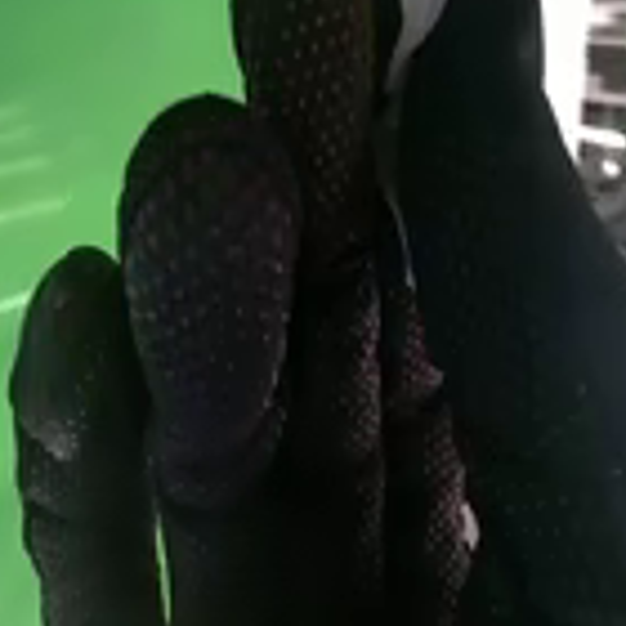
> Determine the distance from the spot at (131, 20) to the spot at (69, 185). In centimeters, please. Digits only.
24.1
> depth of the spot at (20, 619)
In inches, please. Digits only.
48.4
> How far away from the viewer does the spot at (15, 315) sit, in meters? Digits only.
1.066
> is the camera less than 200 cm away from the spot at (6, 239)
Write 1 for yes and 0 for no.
1
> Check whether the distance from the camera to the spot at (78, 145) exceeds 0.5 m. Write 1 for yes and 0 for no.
1
